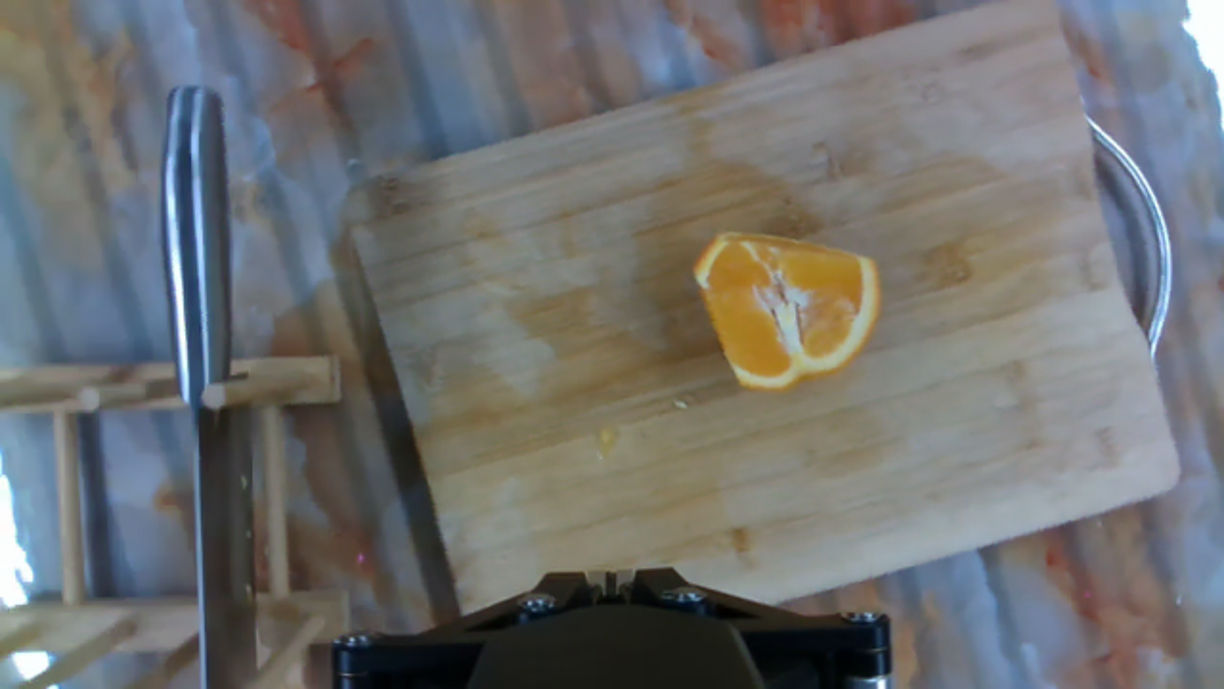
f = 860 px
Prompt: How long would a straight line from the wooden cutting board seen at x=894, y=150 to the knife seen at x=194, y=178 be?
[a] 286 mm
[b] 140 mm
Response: [a]

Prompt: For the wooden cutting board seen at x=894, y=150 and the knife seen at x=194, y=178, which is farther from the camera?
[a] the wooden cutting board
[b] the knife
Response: [a]

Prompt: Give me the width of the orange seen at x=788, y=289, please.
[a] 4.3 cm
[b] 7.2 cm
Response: [b]

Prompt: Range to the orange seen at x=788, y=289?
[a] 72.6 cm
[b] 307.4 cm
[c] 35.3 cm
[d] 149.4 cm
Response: [c]

